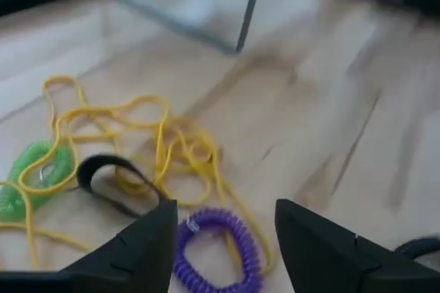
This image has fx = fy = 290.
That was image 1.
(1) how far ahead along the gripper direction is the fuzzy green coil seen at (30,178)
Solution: 5.9 cm.
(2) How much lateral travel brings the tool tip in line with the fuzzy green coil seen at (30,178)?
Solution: 11.1 cm left.
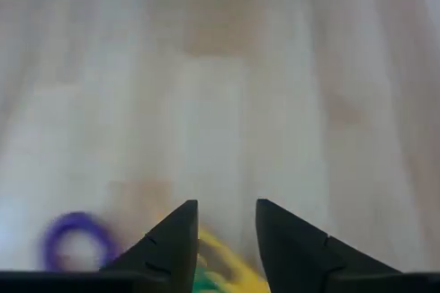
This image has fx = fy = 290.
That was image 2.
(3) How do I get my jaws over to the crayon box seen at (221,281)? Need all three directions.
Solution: 0.0 cm left; 5.4 cm down; 2.2 cm forward.
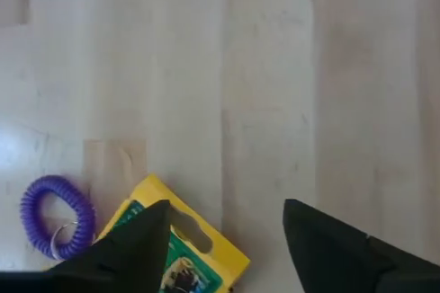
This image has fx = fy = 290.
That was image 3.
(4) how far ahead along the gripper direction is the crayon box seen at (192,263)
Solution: 1.7 cm.
